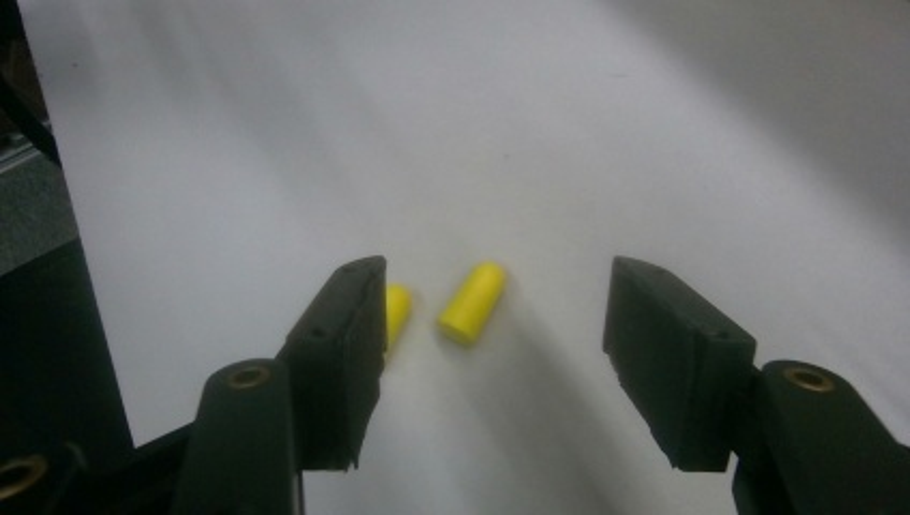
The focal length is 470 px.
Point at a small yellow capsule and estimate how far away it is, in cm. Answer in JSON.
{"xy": [462, 318], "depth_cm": 12.8}
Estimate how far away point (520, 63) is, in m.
0.180
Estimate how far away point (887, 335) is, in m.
0.128
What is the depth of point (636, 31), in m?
0.182
